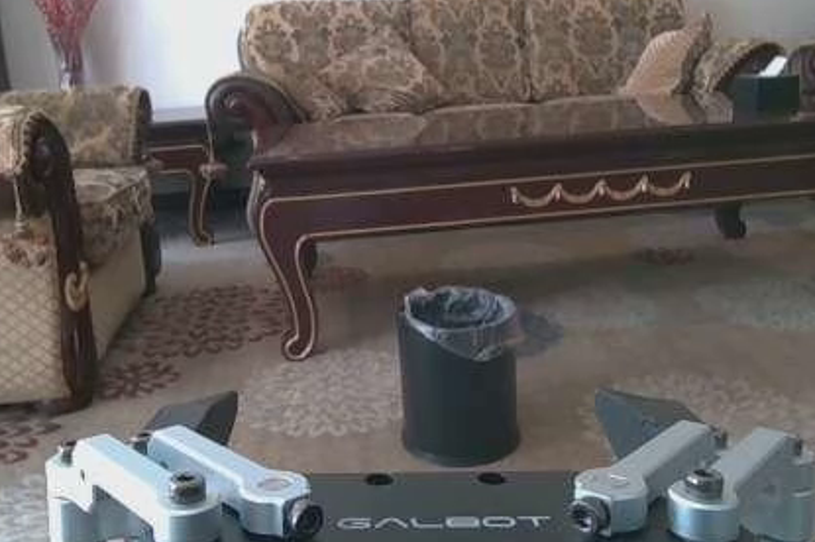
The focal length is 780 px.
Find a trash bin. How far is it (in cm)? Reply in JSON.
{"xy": [460, 334], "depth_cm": 133.5}
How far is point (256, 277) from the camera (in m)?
2.62
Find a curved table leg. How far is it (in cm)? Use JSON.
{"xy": [731, 222], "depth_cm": 269.6}
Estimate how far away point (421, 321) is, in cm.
150.1
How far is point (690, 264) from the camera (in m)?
2.46
